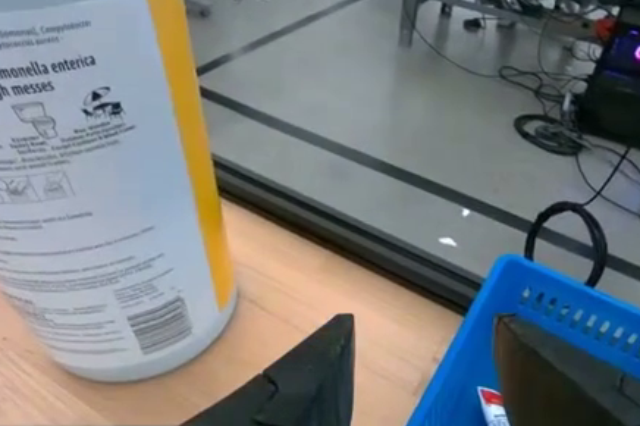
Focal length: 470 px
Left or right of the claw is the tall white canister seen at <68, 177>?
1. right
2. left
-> 2. left
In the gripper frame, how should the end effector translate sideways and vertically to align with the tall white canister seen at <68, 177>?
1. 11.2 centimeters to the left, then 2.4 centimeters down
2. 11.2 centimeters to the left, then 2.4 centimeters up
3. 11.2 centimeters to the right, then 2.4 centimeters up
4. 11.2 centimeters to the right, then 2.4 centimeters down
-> 2. 11.2 centimeters to the left, then 2.4 centimeters up
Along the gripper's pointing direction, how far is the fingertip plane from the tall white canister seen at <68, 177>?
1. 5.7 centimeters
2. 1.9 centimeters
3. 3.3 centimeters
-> 1. 5.7 centimeters
